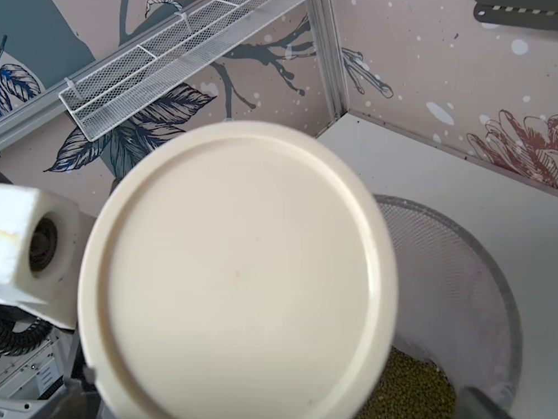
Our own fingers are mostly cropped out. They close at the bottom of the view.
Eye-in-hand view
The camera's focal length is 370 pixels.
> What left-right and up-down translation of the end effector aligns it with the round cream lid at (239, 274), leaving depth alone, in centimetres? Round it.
Left by 1 cm, up by 3 cm.
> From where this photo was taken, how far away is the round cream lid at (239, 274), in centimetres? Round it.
10 cm.
